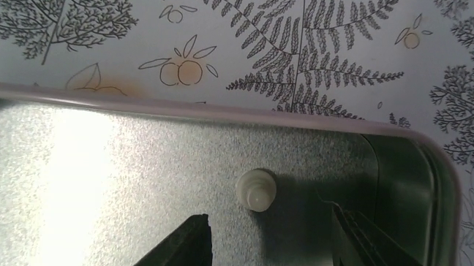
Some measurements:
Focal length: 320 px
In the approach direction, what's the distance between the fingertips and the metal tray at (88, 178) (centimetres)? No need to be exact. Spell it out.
three centimetres

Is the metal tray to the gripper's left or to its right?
left

